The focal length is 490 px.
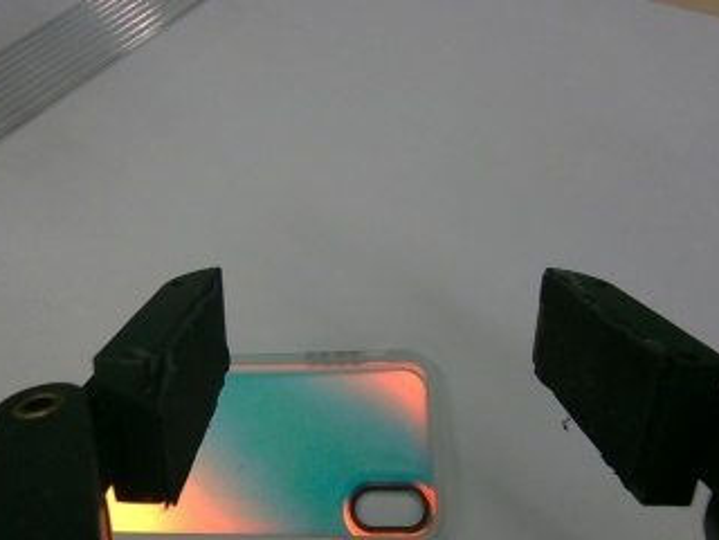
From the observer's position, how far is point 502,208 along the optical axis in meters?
0.255

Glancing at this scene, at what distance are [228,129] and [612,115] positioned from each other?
0.742 feet

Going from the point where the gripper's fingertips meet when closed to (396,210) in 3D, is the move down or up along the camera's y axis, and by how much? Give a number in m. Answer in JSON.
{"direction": "up", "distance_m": 0.040}

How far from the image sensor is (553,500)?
18.4 centimetres

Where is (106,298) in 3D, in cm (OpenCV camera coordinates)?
(-12.9, 1.4, 24.2)

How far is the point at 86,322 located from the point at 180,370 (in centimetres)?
19.7

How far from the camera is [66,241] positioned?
0.263m

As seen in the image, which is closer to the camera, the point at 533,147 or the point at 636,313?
the point at 636,313

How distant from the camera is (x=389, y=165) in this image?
0.276 m

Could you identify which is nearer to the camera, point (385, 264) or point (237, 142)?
point (385, 264)

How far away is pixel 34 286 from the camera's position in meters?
0.249

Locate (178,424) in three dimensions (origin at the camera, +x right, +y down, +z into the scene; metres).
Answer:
(-0.027, 0.023, 0.071)

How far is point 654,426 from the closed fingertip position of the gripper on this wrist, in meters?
0.058

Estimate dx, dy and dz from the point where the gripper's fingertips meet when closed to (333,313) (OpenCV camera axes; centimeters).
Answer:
(-1.6, 1.2, 11.7)

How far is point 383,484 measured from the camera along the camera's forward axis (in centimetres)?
18.8

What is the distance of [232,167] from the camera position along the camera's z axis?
0.284m

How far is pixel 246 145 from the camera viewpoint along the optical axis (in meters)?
0.293

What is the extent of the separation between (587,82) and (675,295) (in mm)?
145

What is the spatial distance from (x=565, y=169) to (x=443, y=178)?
0.210 feet

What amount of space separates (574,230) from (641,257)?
32mm

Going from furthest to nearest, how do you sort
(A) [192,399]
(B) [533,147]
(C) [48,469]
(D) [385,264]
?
1. (B) [533,147]
2. (D) [385,264]
3. (A) [192,399]
4. (C) [48,469]

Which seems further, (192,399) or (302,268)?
(302,268)

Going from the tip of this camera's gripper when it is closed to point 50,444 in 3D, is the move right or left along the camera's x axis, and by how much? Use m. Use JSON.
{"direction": "left", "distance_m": 0.040}

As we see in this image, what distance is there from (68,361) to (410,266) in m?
0.170

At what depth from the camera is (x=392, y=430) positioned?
0.653 ft

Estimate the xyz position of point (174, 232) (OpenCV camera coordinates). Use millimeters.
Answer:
(-101, -20, 261)

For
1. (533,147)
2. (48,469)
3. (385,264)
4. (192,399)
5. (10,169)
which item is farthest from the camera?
(10,169)
